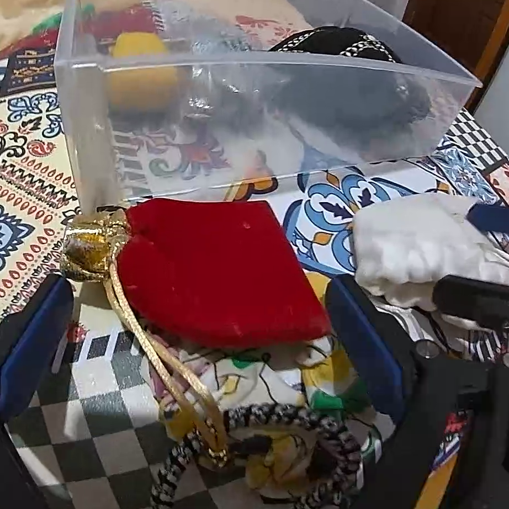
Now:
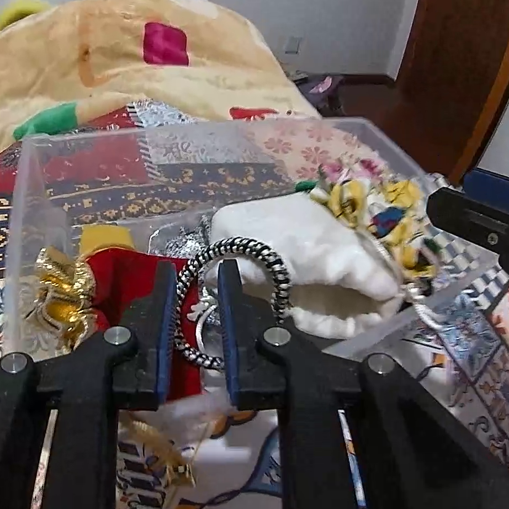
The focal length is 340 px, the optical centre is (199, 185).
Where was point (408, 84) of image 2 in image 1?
hidden
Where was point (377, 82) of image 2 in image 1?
hidden
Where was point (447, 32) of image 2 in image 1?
out of view
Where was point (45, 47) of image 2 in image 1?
out of view
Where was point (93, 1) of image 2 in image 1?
out of view
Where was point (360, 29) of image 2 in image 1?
out of view
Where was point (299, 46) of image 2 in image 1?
out of view
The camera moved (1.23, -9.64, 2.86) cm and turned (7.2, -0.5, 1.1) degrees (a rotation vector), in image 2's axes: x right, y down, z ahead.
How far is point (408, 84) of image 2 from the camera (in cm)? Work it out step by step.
In image 1: hidden, so can't triangulate
Depth by eye ≈ 181.8 cm
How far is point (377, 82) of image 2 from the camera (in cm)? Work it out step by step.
In image 1: hidden, so can't triangulate
Depth by eye ≈ 197.5 cm
